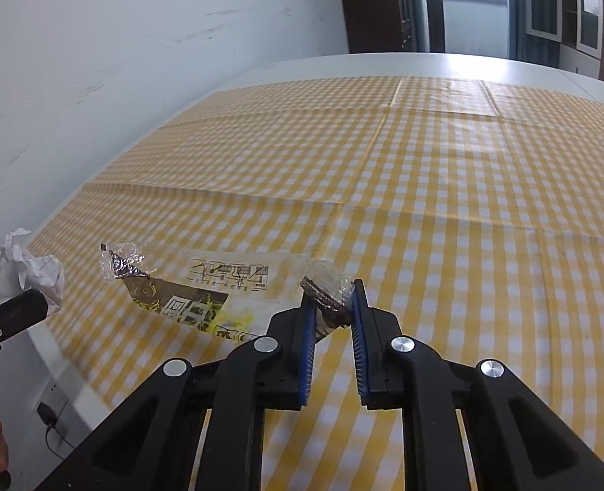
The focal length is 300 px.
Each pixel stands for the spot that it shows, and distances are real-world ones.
I'd like to know the distance between the point at (204, 108) and the point at (495, 233).
Answer:
75.4 centimeters
Length of the straight line joining the point at (524, 149) and the point at (401, 119)?
Answer:
20.0 centimeters
Which of the point at (179, 185) and the point at (467, 153) is at the front, depth-wise?
Answer:
The point at (467, 153)
camera to the point at (495, 233) distance pls
Answer:
21.9 centimeters
For this image, determine the depth of the point at (524, 149).
Answer:
29.8 centimeters
